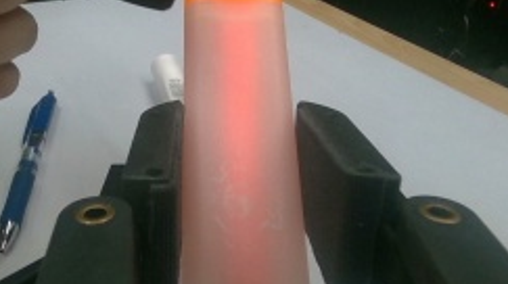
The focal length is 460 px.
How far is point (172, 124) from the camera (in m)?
0.085
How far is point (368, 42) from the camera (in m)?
0.527
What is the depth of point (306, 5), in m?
0.616
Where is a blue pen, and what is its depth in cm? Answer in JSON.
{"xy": [44, 109], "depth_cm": 31.8}
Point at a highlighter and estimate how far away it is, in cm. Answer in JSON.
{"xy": [243, 249], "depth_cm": 8.0}
